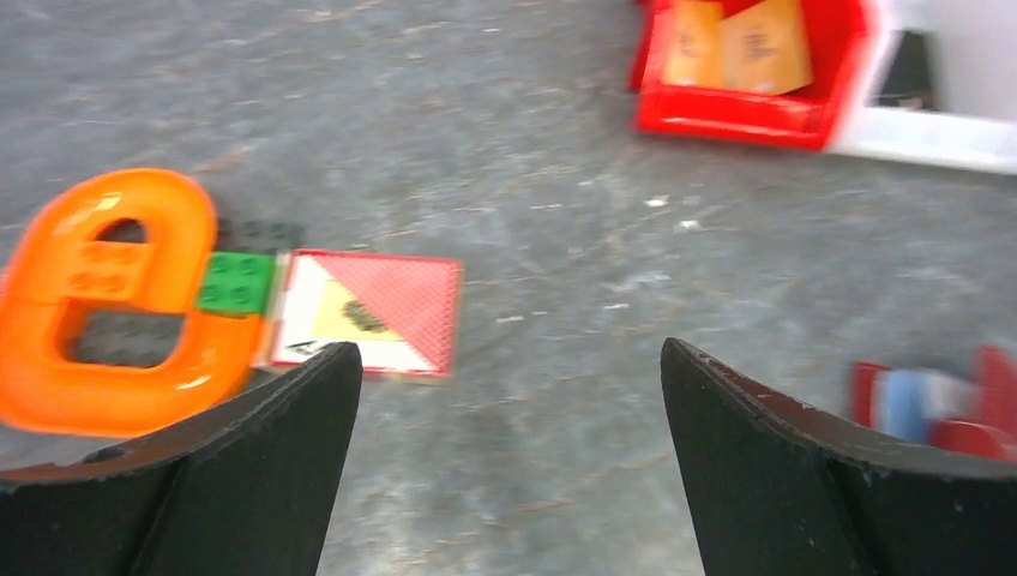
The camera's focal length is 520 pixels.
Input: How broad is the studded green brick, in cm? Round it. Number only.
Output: 3
